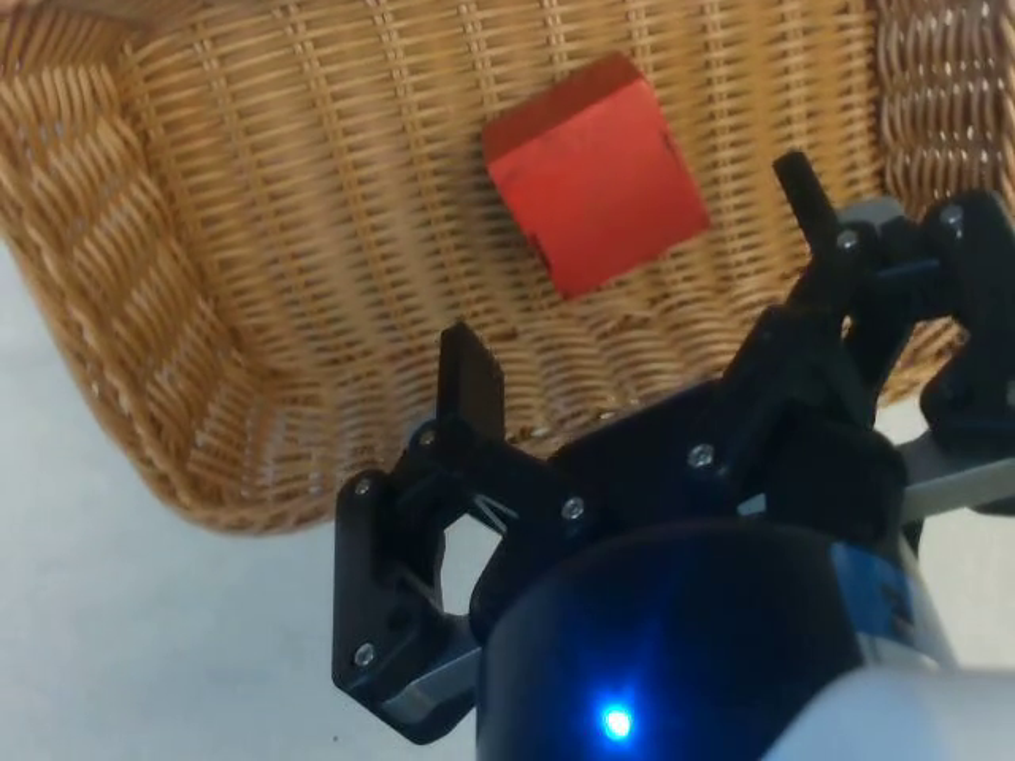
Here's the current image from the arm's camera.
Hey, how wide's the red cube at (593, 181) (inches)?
1.9 inches
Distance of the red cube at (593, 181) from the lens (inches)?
11.0 inches
